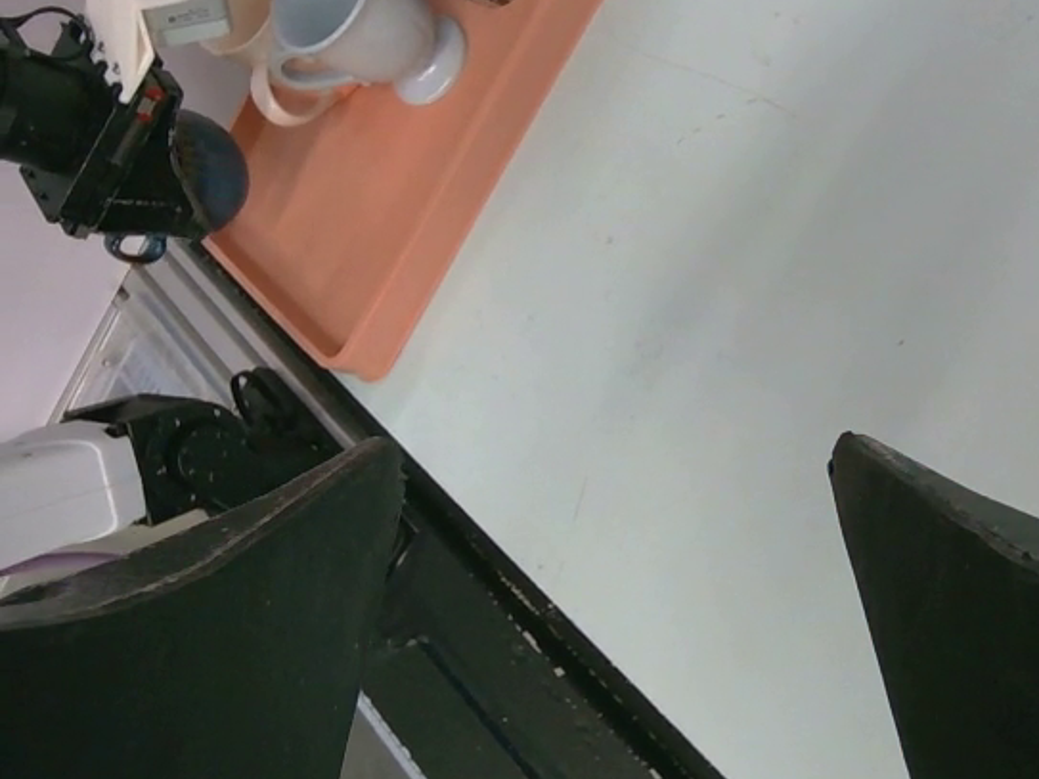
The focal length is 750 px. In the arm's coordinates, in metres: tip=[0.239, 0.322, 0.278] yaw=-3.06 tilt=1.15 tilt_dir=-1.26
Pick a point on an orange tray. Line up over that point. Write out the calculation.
Orange tray: pixel (354, 222)
Going straight down, the gripper lands at: (857, 493)
Gap right in the image: about -0.329 m
Gap up in the image: about 0.198 m
Image right, in the arm's axes = (cos(yaw), sin(yaw)) = (cos(-3.06), sin(-3.06)) = (-0.997, -0.082)
Image up, in the arm's axes = (-sin(yaw), cos(yaw)) = (0.082, -0.997)
Move = gap right * image right + gap up * image up = -0.329 * (-0.997, -0.082) + 0.198 * (0.082, -0.997) = (0.344, -0.170) m
Target = tip + move = (0.239, 0.322) + (0.344, -0.170) = (0.583, 0.152) m
Length of the move = sqrt(0.344^2 + (-0.170)^2) = 0.384 m
Already lined up (within 0.02 m)? 0.384 >= 0.02, so no
